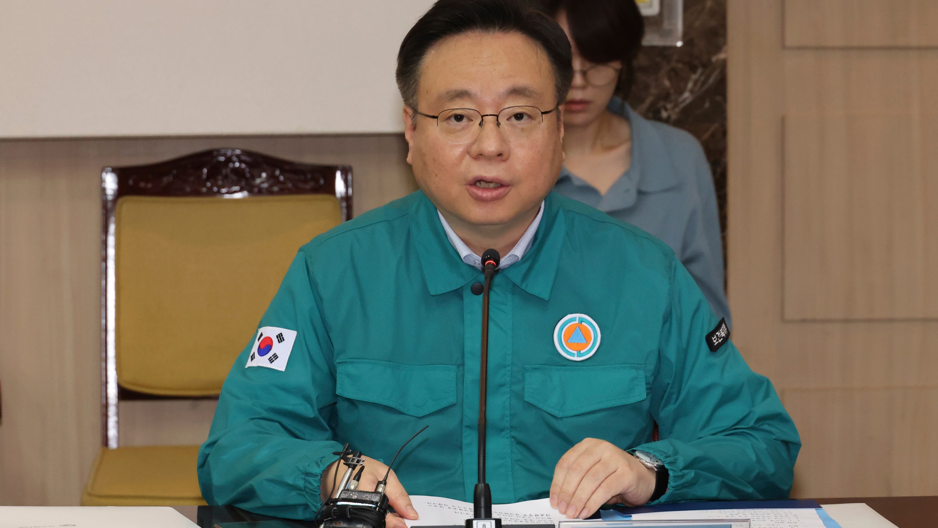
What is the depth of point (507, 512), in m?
2.311
